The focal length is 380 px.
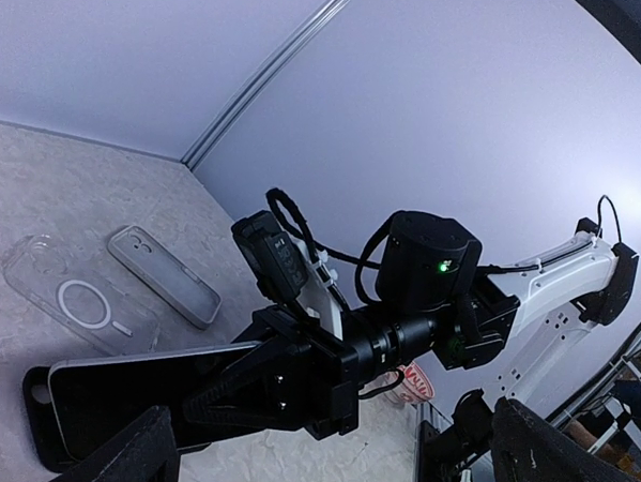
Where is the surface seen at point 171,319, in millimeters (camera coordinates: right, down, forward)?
(-159, 84, 377)

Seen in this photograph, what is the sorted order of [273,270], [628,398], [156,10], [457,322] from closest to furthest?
1. [273,270]
2. [457,322]
3. [156,10]
4. [628,398]

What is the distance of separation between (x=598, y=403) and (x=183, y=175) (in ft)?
3.36

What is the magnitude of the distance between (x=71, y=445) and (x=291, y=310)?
0.17 m

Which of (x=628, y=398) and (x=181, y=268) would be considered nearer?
(x=181, y=268)

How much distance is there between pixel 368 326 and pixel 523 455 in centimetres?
19.1

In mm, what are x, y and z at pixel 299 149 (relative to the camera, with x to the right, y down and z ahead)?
(-46, -196, 797)

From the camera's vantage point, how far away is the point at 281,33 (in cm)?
74.0

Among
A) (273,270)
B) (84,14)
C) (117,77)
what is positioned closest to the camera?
(273,270)

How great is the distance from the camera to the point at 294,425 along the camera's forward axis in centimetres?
22.9

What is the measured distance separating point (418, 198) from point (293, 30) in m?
0.47

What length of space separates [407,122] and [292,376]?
63.9cm

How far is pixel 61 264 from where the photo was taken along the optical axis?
301mm

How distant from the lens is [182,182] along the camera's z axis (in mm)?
696

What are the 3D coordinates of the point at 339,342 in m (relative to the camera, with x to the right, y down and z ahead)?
(0.012, 0.062, 0.225)

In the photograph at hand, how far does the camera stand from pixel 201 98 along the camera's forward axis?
0.72 meters

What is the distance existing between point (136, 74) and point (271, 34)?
1.037 feet

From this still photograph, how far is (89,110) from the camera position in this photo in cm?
50.9

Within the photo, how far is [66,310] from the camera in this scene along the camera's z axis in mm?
270

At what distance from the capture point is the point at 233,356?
222 mm

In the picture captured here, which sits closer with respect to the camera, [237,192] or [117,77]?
[117,77]

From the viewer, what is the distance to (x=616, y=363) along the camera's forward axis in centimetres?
61.6

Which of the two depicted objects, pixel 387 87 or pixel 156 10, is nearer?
pixel 156 10
